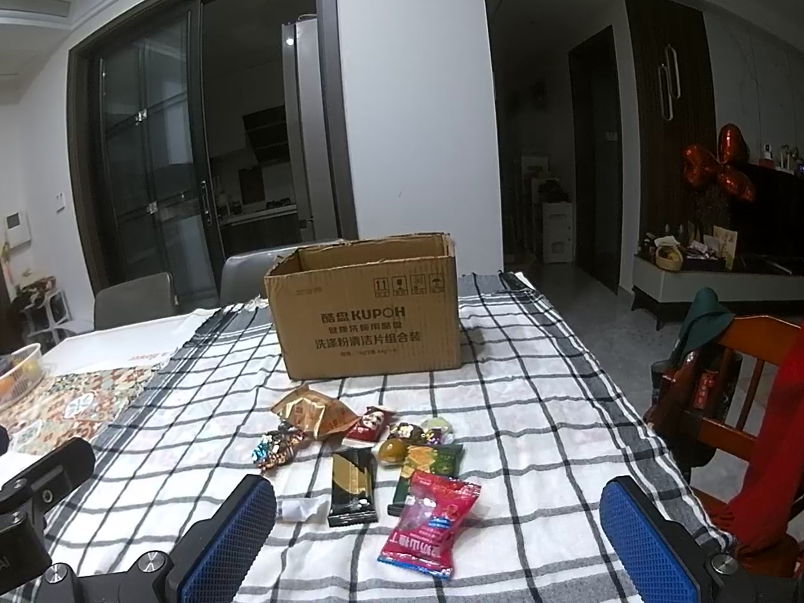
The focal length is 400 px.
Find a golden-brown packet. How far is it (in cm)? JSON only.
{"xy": [313, 414], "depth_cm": 39.4}
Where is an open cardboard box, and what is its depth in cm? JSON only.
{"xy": [368, 316], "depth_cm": 47.6}
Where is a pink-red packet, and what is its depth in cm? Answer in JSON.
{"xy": [431, 525], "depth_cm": 27.0}
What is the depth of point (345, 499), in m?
0.315
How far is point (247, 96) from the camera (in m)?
2.868
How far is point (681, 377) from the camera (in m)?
0.515
